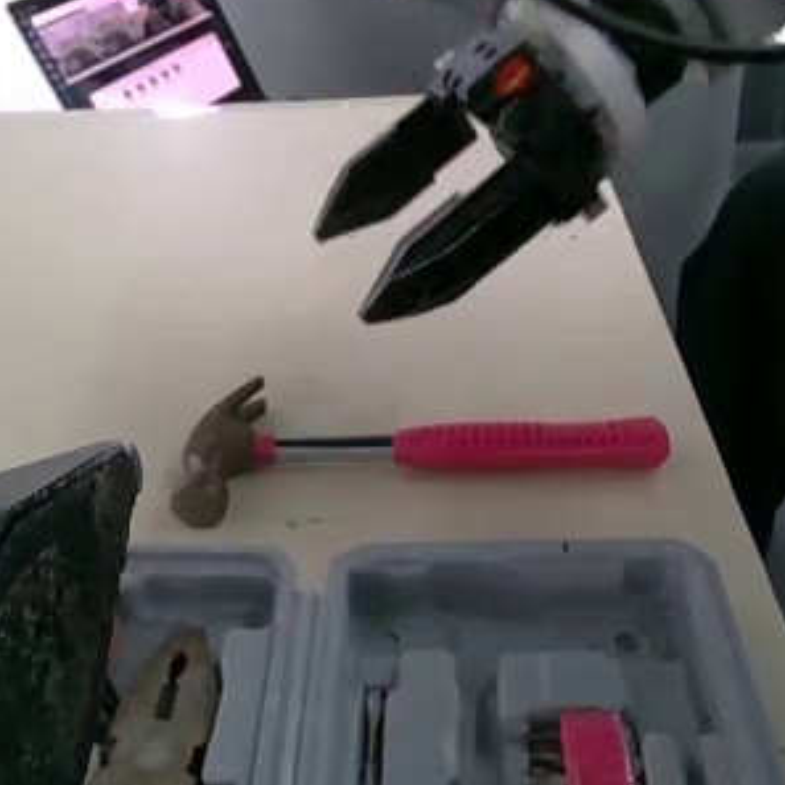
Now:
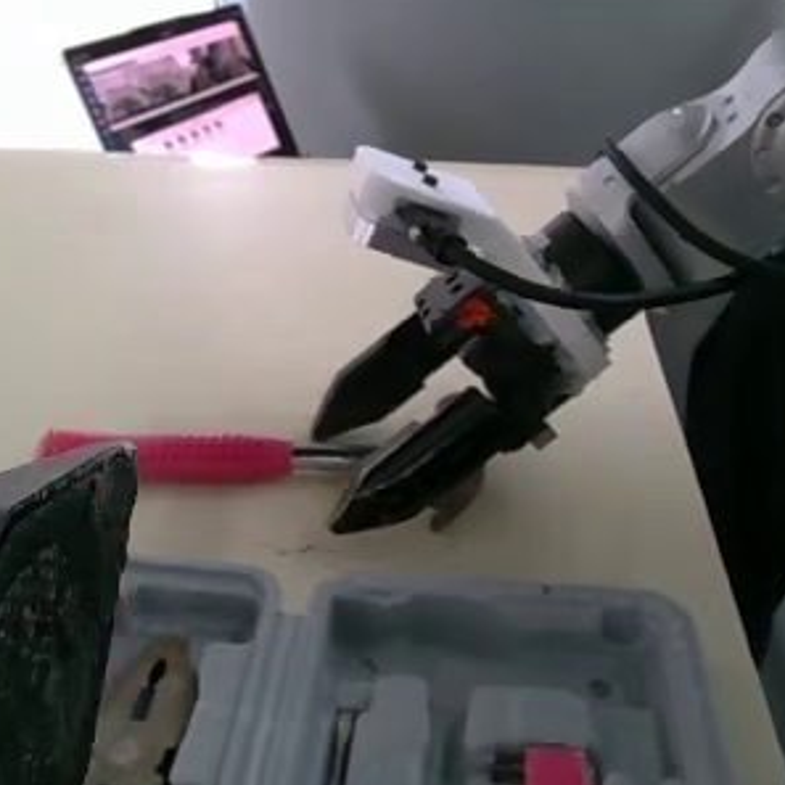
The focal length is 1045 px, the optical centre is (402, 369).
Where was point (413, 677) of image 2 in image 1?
[440, 651]
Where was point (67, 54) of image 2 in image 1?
[12, 7]
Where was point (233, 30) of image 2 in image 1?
out of view
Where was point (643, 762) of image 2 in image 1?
[678, 717]
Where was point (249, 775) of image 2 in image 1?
[284, 768]
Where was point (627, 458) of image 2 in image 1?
[632, 397]
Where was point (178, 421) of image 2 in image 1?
[170, 394]
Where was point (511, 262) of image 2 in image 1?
moved
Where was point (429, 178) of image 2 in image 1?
moved
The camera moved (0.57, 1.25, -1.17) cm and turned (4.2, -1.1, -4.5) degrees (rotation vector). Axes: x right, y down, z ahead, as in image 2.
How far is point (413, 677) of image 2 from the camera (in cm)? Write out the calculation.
Same point in image 1: (440, 651)
Lens distortion: small
Corrected for the turn = (440, 651) rotated by (-4.2, 1.1, 4.5) degrees = (435, 738)
Disparity in y = 738 - 677 = 61 px
Pixels from centre = 738 - 369 = 369 px
Depth = (focal length * move down - pixels from centre * move ahead) / disparity = (1045 * 1.25 - 369 * (-1.17)) / 61 = (1306.25 - (-431.73)) / 61 = 1737.98 / 61 = 28.5 cm
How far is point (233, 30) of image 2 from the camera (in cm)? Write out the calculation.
Same point in image 1: out of view, so can't triangulate
Depth by eye ≈ 104.8 cm
